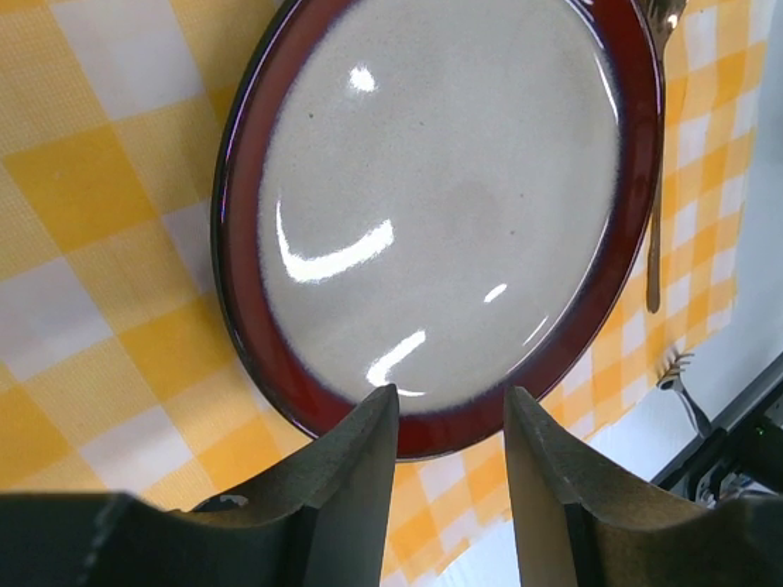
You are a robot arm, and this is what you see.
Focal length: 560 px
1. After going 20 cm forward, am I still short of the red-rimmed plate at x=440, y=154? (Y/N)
N
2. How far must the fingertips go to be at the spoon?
20.4 cm
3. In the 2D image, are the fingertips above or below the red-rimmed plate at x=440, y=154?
below
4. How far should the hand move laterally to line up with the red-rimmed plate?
left 0.3 cm
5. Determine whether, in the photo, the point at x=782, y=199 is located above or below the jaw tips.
above
